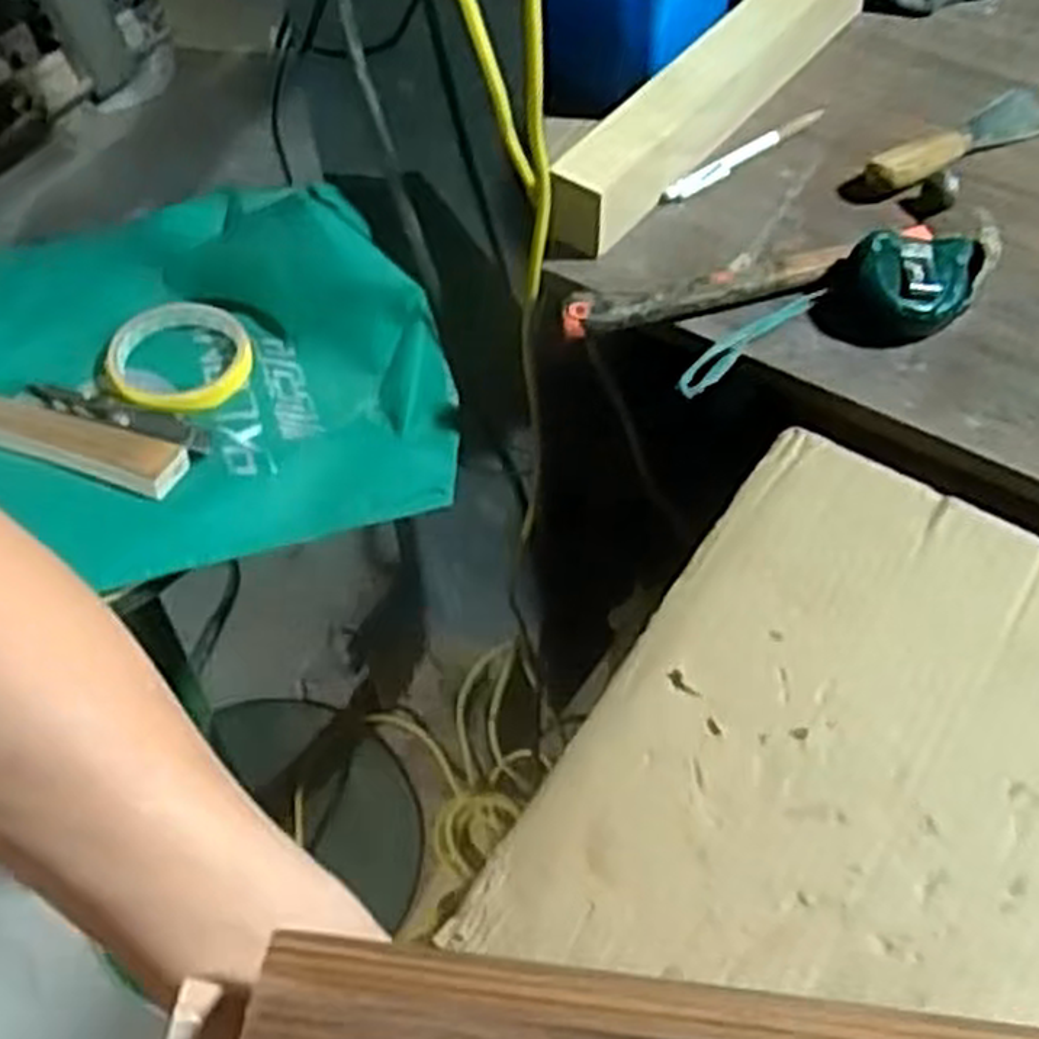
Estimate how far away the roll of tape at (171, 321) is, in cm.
73.4
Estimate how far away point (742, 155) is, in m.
0.751
